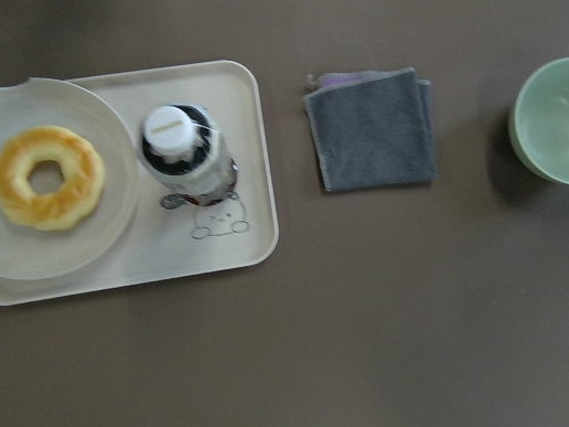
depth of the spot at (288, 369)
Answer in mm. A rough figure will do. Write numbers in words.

five hundred thirty-two millimetres

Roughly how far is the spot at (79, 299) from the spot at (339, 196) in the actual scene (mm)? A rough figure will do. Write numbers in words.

two hundred eighty-nine millimetres

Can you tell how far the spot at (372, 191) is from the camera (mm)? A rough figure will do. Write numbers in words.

five hundred forty-seven millimetres

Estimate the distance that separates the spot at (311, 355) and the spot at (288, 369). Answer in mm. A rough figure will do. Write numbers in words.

twenty-seven millimetres

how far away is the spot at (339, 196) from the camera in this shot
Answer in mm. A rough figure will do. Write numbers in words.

five hundred forty-seven millimetres

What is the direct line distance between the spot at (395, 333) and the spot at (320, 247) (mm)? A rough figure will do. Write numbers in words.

one hundred twenty-one millimetres

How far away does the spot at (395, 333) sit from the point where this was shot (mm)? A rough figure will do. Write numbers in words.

five hundred thirty-five millimetres

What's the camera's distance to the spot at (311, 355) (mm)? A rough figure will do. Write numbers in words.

five hundred thirty-three millimetres

